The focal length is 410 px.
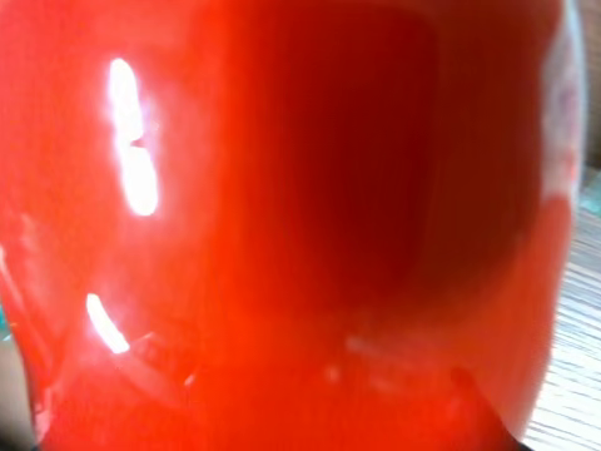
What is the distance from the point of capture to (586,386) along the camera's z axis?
6.10 inches

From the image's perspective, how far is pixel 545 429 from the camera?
0.168 meters

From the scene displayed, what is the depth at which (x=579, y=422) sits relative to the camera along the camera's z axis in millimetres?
163

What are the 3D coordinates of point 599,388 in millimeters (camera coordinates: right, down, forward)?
(111, 61, 154)

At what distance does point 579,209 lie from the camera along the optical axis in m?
0.128

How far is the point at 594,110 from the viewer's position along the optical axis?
0.376 ft

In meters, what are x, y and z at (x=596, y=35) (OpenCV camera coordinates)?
(0.077, -0.049, 0.107)

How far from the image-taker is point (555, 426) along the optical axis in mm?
167

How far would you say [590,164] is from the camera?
0.396 ft

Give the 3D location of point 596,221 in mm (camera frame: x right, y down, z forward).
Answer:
(91, -1, 128)

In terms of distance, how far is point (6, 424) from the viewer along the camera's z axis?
10.74 inches

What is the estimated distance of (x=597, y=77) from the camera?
0.111 metres
